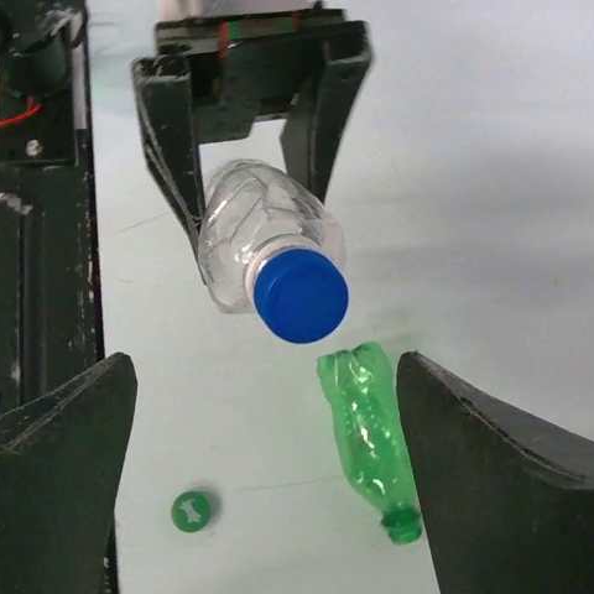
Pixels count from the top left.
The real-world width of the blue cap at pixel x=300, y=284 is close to 2.8 centimeters.
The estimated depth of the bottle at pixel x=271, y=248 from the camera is 18.0 centimeters.
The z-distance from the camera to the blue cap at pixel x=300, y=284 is 16.7 centimeters.
